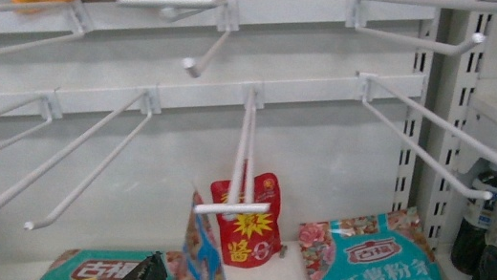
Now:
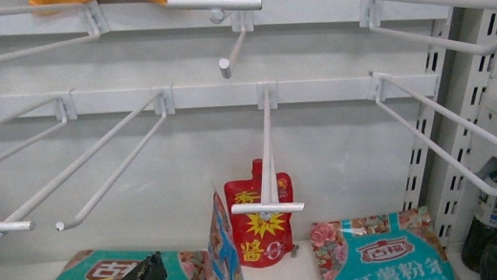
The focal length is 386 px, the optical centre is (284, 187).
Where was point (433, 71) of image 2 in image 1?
[421, 71]
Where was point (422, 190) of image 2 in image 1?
[412, 191]
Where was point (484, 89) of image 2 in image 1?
[472, 90]
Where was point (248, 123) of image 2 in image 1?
[237, 123]
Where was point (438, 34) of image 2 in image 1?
[425, 35]
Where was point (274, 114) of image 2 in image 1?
[261, 114]
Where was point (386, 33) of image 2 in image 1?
[372, 34]
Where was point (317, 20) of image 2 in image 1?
[303, 20]
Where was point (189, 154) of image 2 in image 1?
[176, 153]
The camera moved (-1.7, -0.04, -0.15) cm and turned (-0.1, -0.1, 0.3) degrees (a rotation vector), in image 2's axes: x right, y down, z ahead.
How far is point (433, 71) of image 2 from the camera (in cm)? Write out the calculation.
Same point in image 1: (421, 71)
Lens distortion: small
With the camera's turn undone = (421, 71) rotated by (0.1, 0.1, -0.3) degrees = (421, 69)
Shift in x = 421 - 433 = -12 px
Pixels from centre = 421 - 284 = 137 px
Depth = (focal length * move right - pixels from centre * move ahead) / shift = (386 * (-1.7) - 137 * (-0.15)) / (-12) = (-656.2 - (-20.55)) / (-12) = -635.65 / (-12) = 53.0 cm
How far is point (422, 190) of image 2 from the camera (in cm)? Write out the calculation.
Same point in image 1: (412, 191)
Lens distortion: small
With the camera's turn undone = (412, 191) rotated by (0.1, 0.1, -0.3) degrees = (413, 190)
Shift in x = 413 - 422 = -9 px, too small to triangulate
Depth ~ 66.5 cm
